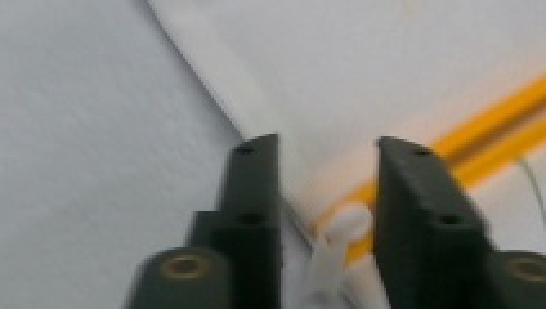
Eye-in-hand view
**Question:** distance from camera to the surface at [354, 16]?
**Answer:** 15.6 cm

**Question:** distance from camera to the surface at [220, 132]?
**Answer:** 13.9 cm

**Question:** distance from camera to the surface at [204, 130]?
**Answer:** 13.8 cm

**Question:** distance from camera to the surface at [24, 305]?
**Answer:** 12.0 cm

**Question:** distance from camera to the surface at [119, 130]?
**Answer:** 13.6 cm

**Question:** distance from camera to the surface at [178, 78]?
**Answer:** 14.3 cm

